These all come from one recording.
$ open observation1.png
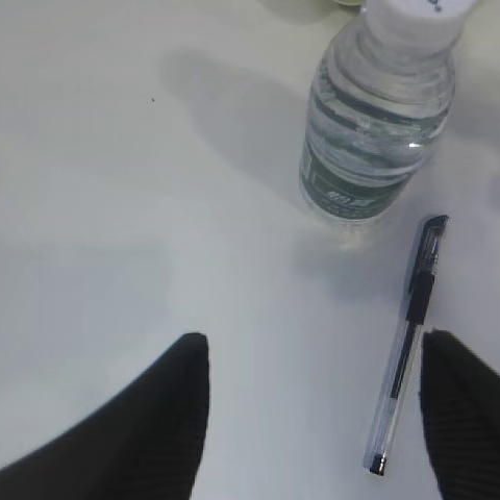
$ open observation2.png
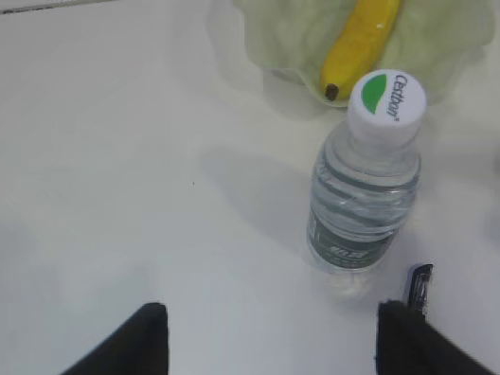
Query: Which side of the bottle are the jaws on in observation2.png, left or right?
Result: left
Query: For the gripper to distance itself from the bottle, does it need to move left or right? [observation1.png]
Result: left
